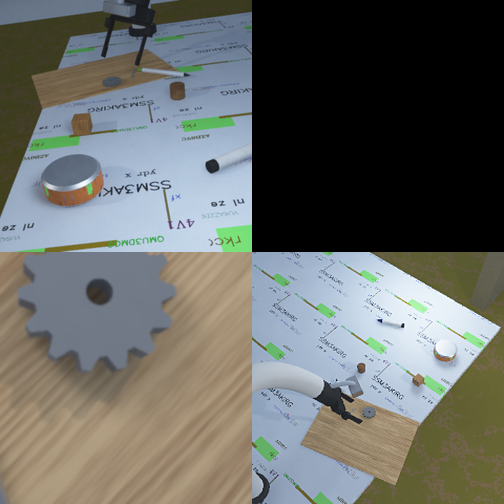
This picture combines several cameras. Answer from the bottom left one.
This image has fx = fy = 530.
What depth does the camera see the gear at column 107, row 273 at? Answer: Depth: 14 cm.
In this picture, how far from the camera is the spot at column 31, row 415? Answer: About 15 cm from the camera.
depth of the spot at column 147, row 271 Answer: 15 cm from the camera.
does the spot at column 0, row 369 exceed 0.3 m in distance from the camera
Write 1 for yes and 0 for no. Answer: 0
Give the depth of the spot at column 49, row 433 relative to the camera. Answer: Roughly 15 cm.
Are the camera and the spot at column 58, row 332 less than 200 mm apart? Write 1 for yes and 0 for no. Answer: 1
